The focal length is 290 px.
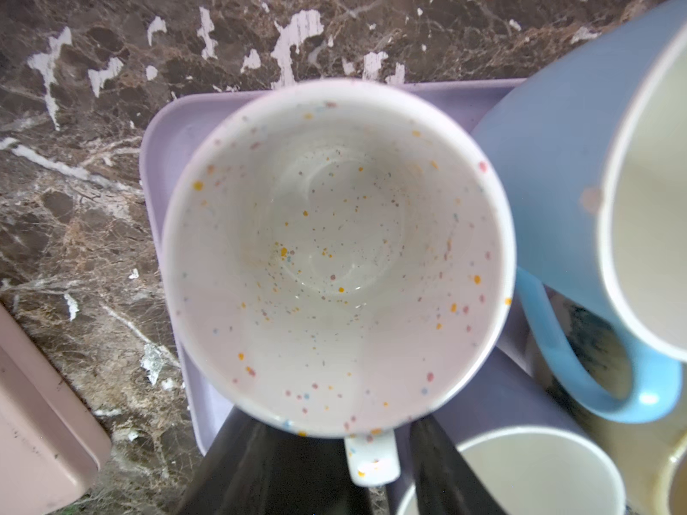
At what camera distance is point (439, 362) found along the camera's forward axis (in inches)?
3.43

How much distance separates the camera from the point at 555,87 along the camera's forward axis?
7.8cm

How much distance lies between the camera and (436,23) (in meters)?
0.14

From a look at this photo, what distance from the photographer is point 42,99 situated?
0.14 m

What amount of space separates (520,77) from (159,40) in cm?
18.3

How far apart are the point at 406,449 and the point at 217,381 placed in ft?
0.26

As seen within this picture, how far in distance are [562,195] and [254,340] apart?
0.10m

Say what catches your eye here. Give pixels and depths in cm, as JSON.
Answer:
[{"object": "speckled cup", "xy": [335, 254], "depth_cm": 15.6}]

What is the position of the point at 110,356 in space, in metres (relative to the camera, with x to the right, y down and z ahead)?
(-0.150, 0.060, 0.184)

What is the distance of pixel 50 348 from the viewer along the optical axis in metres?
0.18

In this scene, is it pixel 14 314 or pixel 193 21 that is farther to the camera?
pixel 14 314

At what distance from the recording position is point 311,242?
15.4cm

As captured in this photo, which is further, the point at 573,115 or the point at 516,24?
the point at 516,24

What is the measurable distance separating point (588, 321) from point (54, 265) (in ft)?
0.94

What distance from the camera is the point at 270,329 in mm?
110

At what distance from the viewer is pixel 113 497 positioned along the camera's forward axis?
8.42 inches

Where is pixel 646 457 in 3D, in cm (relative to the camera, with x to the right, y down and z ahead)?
(10.9, 6.7, 10.5)

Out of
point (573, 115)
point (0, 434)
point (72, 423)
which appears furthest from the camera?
point (72, 423)
